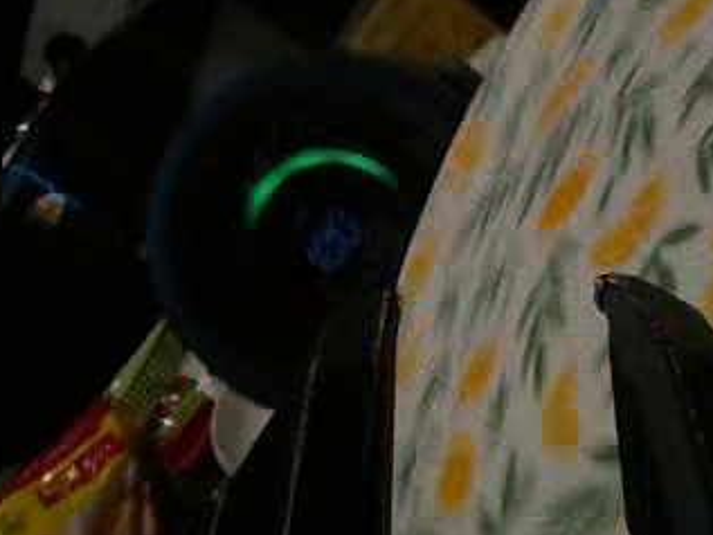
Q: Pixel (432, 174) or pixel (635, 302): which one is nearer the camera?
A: Pixel (635, 302).
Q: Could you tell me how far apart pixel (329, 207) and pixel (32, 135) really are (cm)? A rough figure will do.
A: Approx. 22 cm.
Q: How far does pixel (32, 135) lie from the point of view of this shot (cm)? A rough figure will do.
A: Approx. 50 cm.
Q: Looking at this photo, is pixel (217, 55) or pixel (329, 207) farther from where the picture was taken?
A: Pixel (217, 55).
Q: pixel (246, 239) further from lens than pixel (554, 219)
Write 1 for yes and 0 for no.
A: 1
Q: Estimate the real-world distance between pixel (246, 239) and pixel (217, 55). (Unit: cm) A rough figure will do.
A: Approx. 23 cm.
